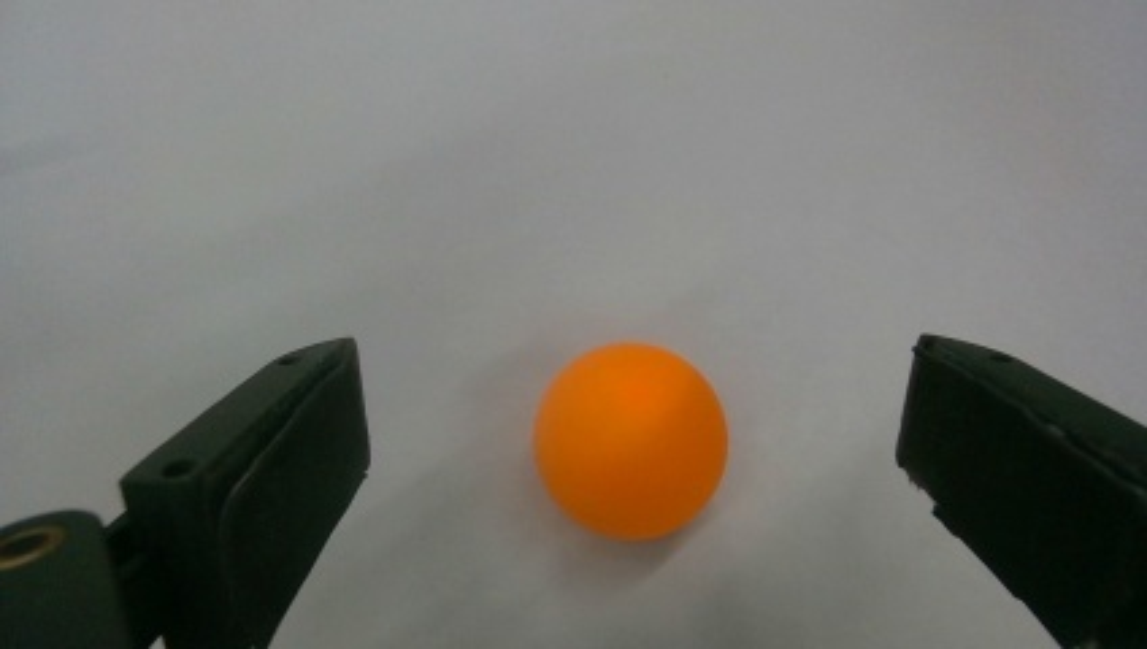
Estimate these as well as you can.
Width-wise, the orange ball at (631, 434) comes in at 0.038 m.
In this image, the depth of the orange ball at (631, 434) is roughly 0.109 m.
